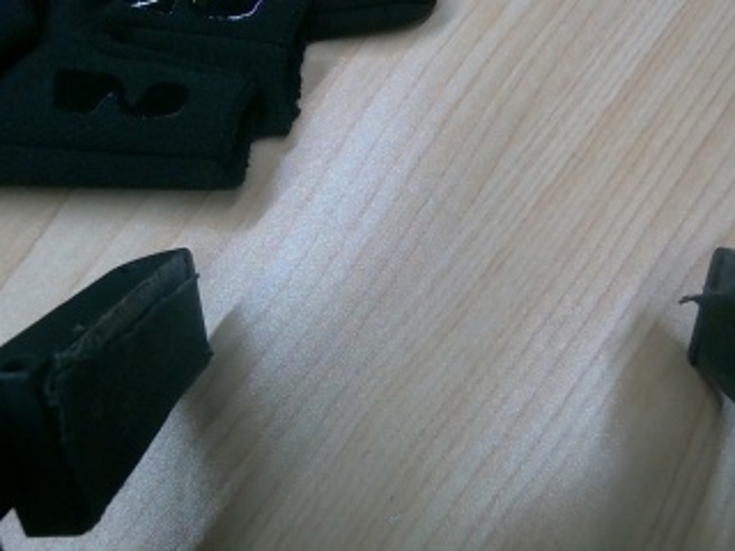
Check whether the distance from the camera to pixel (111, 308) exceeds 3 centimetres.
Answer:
yes
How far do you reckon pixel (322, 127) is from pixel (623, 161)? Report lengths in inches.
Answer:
2.9 inches
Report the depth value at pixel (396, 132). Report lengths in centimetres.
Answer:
12.1 centimetres
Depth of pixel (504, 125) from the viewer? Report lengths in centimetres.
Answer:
11.9 centimetres
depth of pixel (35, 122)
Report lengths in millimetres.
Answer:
111 millimetres
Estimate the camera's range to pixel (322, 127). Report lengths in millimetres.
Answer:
123 millimetres
